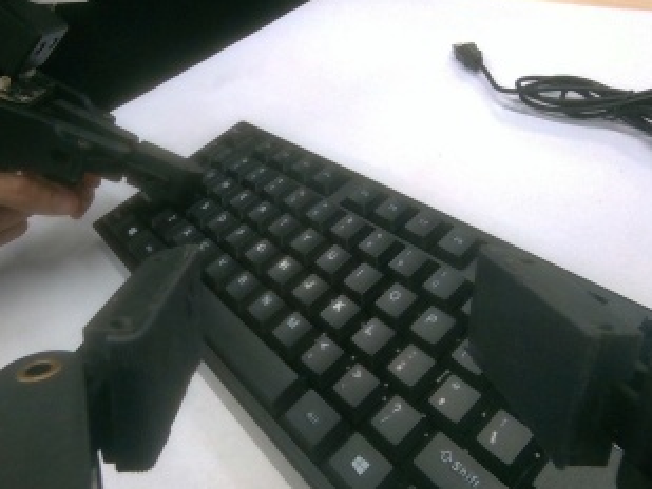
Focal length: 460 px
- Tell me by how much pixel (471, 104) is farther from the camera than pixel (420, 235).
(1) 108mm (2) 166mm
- 1
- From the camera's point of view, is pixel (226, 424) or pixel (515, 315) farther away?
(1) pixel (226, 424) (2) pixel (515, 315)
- 1
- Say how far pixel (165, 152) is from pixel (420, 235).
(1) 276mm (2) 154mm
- 2
